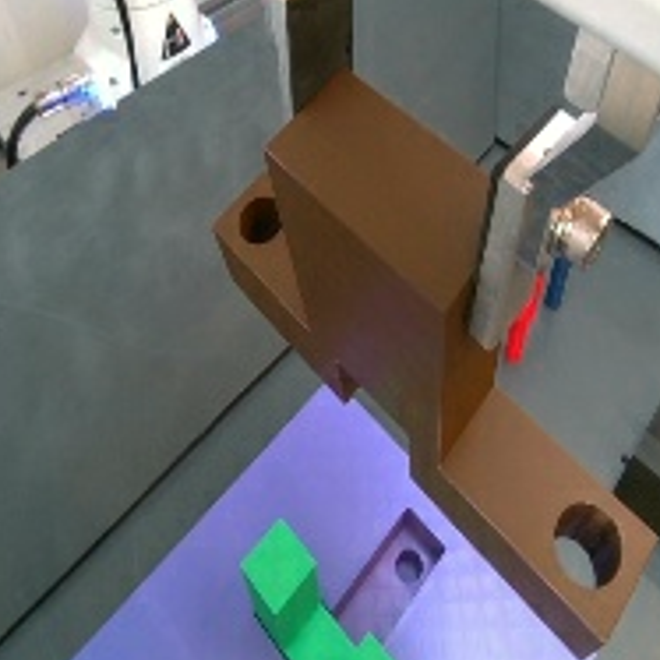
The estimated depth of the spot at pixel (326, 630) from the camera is 33.1 centimetres.
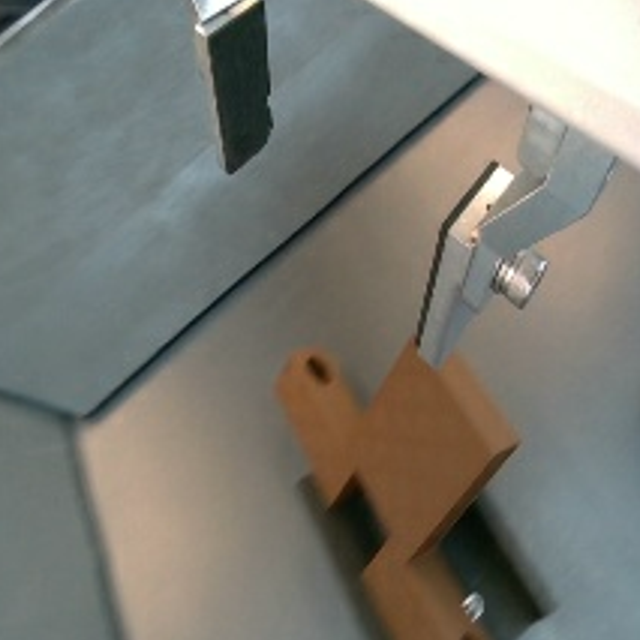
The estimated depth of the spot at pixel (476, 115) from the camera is 40.3 centimetres.
